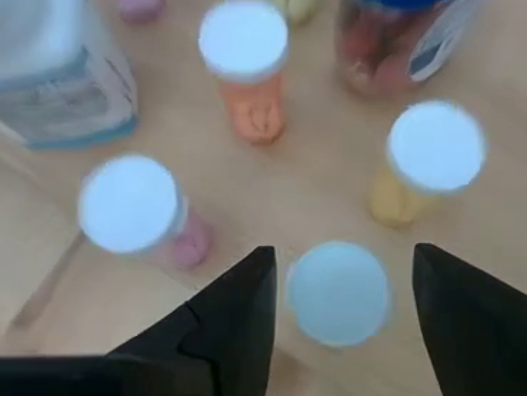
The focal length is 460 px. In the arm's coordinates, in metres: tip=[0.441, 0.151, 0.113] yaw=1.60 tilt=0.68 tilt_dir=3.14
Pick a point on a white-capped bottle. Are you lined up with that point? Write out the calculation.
White-capped bottle: at (337, 292)
Going straight down, the gripper lands at: (341, 271)
Offset right in the image: about -0.001 m
Offset up in the image: about -0.005 m
Image right, in the arm's axes = (cos(yaw), sin(yaw)) = (cos(1.60), sin(1.60)) = (-0.029, 1.000)
Image up, in the arm's axes = (-sin(yaw), cos(yaw)) = (-1.000, -0.029)
Move = offset right * image right + offset up * image up = -0.001 * (-0.029, 1.000) + (-0.005) * (-1.000, -0.029) = (0.005, -0.001) m
Target = tip + move = (0.441, 0.151) + (0.005, -0.001) = (0.446, 0.150) m
Length of the move = sqrt(0.005^2 + (-0.001)^2) = 0.005 m
Lined up (within 0.02 m)? 0.005 < 0.02, so yes
